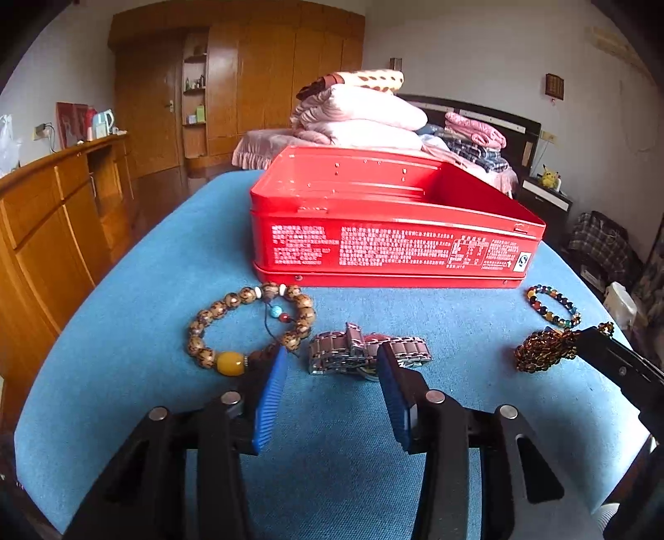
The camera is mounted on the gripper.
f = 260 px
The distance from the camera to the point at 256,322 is 6.1 in.
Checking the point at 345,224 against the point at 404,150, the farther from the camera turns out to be the point at 404,150.
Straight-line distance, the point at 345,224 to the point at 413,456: 5.3 in.
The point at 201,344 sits 5.0 in from the camera.
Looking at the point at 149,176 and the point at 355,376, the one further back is the point at 149,176.
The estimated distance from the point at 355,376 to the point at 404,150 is 54.7 in.
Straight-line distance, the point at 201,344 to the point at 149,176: 150.5 in.
